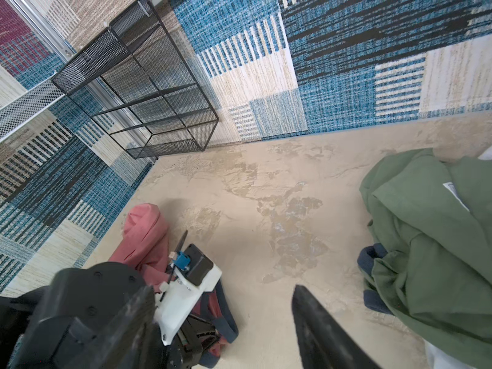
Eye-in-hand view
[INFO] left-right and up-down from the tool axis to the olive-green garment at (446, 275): Right by 19.6 centimeters, down by 6.2 centimeters.
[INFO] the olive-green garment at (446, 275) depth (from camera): 18.0 centimeters.
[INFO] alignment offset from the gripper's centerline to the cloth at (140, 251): Left by 17.3 centimeters, down by 24.2 centimeters.
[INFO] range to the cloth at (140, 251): 45.1 centimeters.
